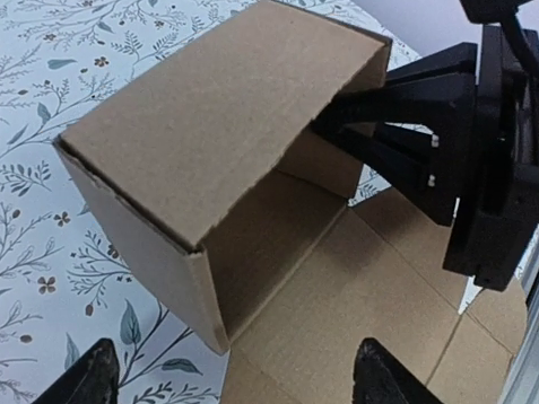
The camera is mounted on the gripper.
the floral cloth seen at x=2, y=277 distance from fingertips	22 cm
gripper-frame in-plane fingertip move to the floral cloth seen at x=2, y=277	left: 17 cm, down: 9 cm
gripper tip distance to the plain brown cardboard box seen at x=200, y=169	5 cm
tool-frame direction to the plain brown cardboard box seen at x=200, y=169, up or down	up
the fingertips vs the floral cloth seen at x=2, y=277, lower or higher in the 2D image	lower
